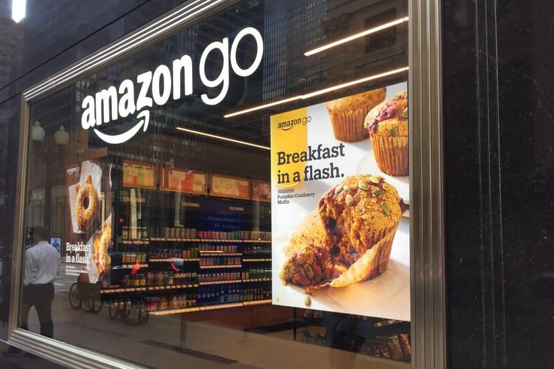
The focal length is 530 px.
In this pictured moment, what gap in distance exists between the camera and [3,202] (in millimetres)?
7274

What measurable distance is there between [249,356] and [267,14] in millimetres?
2531

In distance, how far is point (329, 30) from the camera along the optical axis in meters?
3.51

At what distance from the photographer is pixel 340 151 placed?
327 centimetres

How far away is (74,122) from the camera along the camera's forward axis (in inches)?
244

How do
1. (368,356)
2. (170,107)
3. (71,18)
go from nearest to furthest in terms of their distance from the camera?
(368,356) < (170,107) < (71,18)

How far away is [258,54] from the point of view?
13.2ft

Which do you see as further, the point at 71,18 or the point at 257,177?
the point at 71,18

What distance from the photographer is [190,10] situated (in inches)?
177

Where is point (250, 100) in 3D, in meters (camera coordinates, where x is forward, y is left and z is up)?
(4.07, 0.20, 0.64)

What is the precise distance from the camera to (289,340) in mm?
3488

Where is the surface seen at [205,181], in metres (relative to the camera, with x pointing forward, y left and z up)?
(4.71, 0.64, 0.03)

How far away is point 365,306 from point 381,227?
467 mm

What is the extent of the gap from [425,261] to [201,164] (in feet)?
8.45

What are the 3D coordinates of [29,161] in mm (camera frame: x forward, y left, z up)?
(6836, 3186, 295)

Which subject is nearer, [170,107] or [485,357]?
[485,357]

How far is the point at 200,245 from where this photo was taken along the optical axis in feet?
16.0

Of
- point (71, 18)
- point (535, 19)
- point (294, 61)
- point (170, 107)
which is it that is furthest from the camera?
point (71, 18)

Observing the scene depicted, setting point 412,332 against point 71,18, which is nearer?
point 412,332

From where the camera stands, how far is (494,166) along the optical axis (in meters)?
2.40

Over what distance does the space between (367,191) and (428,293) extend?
0.76m

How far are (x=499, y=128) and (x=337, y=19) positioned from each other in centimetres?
148

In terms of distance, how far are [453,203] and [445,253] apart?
0.79ft
